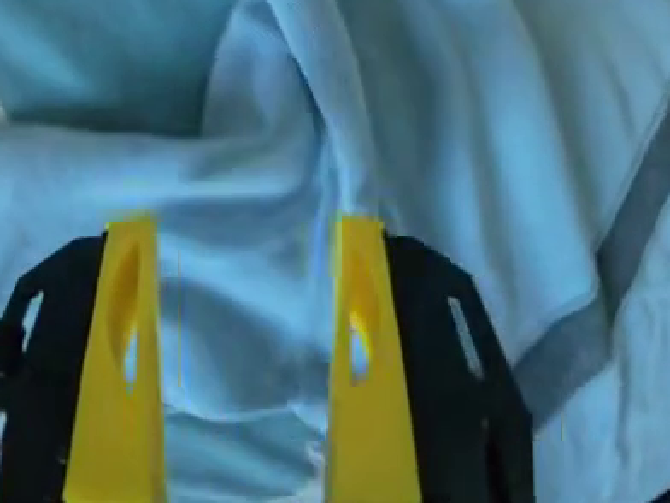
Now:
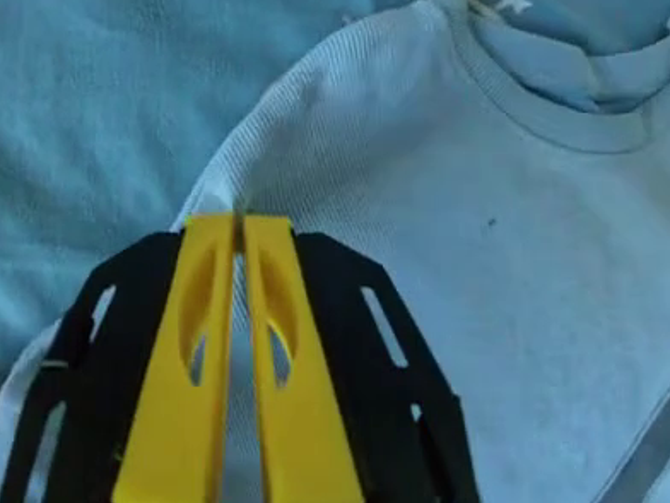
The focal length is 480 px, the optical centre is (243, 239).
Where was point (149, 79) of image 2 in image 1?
out of view
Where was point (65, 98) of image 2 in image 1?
out of view
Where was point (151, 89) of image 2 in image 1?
out of view
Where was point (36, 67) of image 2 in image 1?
out of view
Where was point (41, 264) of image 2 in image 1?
out of view
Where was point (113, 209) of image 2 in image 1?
out of view
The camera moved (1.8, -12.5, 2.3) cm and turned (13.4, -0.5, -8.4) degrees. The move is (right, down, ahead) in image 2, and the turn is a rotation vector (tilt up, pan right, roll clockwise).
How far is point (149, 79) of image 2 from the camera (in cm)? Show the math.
Same point in image 1: out of view, so can't triangulate
Depth by eye ≈ 27.1 cm
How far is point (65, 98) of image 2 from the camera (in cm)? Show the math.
Same point in image 1: out of view, so can't triangulate
Depth by eye ≈ 26.4 cm
